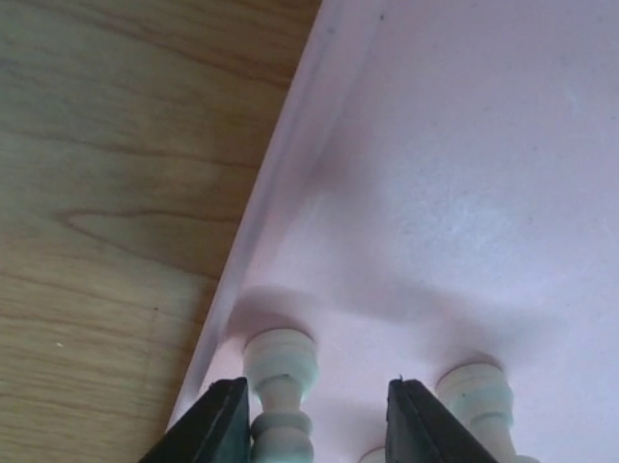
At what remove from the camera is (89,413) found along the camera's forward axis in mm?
125

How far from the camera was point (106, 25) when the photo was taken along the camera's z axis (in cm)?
7.4

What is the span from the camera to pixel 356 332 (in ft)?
0.36

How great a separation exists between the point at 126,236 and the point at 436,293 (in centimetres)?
6.1

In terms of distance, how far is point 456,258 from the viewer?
10.0 cm

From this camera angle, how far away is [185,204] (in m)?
0.09

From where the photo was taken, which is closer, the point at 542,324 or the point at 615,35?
the point at 615,35

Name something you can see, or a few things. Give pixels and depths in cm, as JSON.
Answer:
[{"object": "tray", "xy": [534, 102], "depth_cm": 8.2}, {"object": "round-headed white pawn", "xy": [279, 414], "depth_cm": 9.6}]

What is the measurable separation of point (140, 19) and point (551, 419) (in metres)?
0.13

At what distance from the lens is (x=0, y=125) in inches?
3.21

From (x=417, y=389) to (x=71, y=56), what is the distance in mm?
74

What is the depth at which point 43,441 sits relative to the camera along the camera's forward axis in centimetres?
13.0

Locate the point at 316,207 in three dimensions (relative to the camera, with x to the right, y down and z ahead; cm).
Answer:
(0.1, -0.4, 9.2)

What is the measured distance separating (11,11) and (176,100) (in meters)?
0.03

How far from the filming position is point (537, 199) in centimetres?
9.3

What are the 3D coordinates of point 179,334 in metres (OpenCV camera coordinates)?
(-0.028, 0.022, 0.111)

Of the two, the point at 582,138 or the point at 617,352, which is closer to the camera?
the point at 582,138

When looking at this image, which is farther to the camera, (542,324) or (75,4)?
(542,324)
